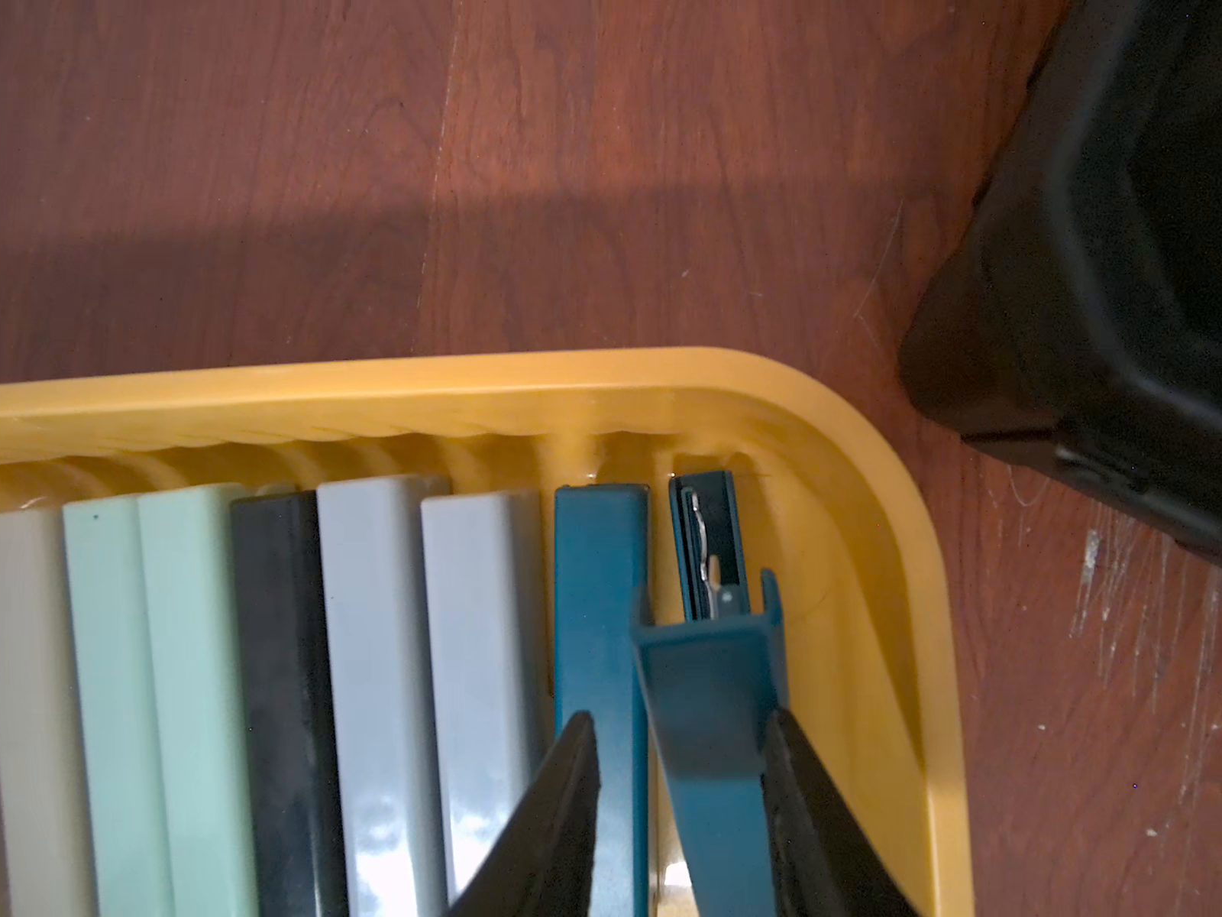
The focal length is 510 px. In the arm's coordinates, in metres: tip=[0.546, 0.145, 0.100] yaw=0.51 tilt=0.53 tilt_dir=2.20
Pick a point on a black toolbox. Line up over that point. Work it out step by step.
Black toolbox: at (1206, 277)
Spot straight below the gripper: (693, 735)
Error right in the image ≈ 0.060 m
Error up in the image ≈ 0.066 m
Image right, in the arm's axes = (cos(yaw), sin(yaw)) = (cos(0.51), sin(0.51)) = (0.873, 0.488)
Image up, in the arm's axes = (-sin(yaw), cos(yaw)) = (-0.488, 0.873)
Move = error right × image right + error up × image up = 0.060 × (0.873, 0.488) + 0.066 × (-0.488, 0.873) = (0.020, 0.087) m
Goal = tip + move = (0.546, 0.145) + (0.020, 0.087) = (0.566, 0.232) m
Length of the move = √(0.020² + 0.087²) = 0.089 m
Lined up already (within 0.02 m)? 0.089 ≥ 0.02, so no
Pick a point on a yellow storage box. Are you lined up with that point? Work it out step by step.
Yellow storage box: at (453, 382)
Spot straight below the gripper: (693, 735)
Error right in the image ≈ -0.053 m
Error up in the image ≈ 0.065 m
Image right, in the arm's axes = (cos(yaw), sin(yaw)) = (cos(0.51), sin(0.51)) = (0.873, 0.488)
Image up, in the arm's axes = (-sin(yaw), cos(yaw)) = (-0.488, 0.873)
Move = error right × image right + error up × image up = -0.053 × (0.873, 0.488) + 0.065 × (-0.488, 0.873) = (-0.078, 0.031) m
Goal = tip + move = (0.546, 0.145) + (-0.078, 0.031) = (0.468, 0.176) m
Length of the move = √((-0.078)² + 0.031²) = 0.084 m
Lined up (within 0.02 m)? 0.084 ≥ 0.02, so no
